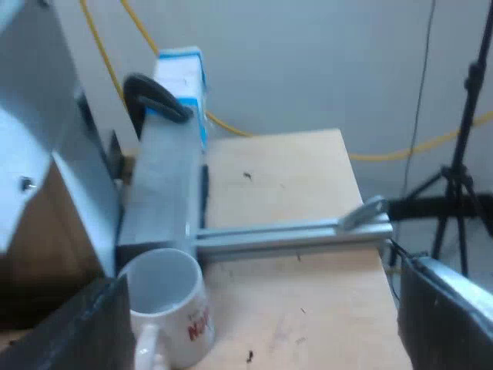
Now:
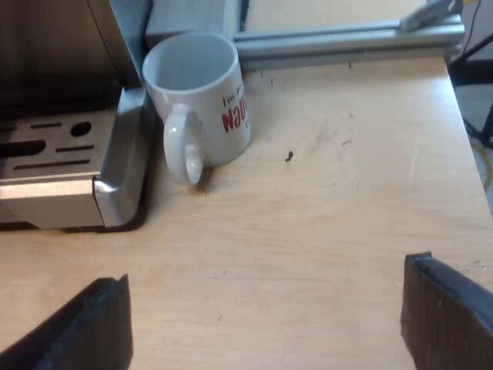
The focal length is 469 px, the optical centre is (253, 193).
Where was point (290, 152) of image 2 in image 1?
[250, 352]
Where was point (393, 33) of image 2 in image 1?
[333, 231]
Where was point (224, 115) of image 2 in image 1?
[189, 327]
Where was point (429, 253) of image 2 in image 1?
out of view
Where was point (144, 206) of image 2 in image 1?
out of view
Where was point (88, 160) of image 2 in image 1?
out of view
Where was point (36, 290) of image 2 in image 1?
out of view
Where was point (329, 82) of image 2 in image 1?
[282, 275]
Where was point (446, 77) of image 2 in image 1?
[381, 271]
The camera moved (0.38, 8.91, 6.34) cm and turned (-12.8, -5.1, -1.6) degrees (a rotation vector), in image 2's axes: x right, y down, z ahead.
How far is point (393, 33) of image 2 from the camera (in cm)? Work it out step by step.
Same point in image 1: (333, 231)
Lens distortion: small
With the camera's turn undone = (333, 231) rotated by (12.8, 5.1, 1.6) degrees = (378, 128)
Shift in y = 128 - 33 = 95 px
Pixels from centre = 128 - 193 = -65 px
Depth = (focal length * move down - pixels from centre * move ahead) / shift = (469 * 8.91 - (-65) * 6.34) / 95 = (4178.79 - (-412.1)) / 95 = 4590.89 / 95 = 48.3 cm
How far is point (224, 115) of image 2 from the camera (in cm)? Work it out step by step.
Same point in image 1: (189, 327)
Lens distortion: small
With the camera's turn undone = (189, 327) rotated by (12.8, 5.1, 1.6) degrees = (231, 217)
Shift in y = 217 - 115 = 102 px
Pixels from centre = 217 - 193 = 24 px
Depth = (focal length * move down - pixels from centre * move ahead) / shift = (469 * 8.91 - 24 * 6.34) / 102 = (4178.79 - 152.16) / 102 = 4026.63 / 102 = 39.5 cm
